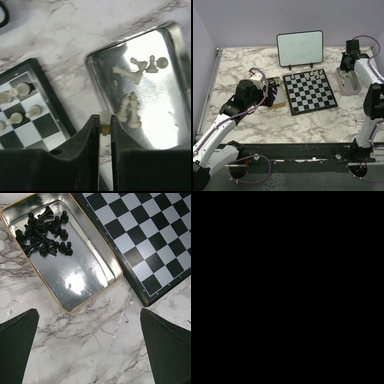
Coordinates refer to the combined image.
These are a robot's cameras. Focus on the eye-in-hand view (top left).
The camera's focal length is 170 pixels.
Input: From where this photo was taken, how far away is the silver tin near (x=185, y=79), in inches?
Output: The silver tin near (x=185, y=79) sits about 9.0in away.
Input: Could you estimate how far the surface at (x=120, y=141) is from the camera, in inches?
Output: 3.4in or so.
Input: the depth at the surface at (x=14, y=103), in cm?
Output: Its depth is about 25.9cm.
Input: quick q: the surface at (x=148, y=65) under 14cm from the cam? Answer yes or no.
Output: no
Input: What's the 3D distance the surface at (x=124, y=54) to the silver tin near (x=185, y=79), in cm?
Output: Straight line: 9.2cm.
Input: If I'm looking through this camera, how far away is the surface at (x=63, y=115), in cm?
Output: Somewhere near 25.6cm.
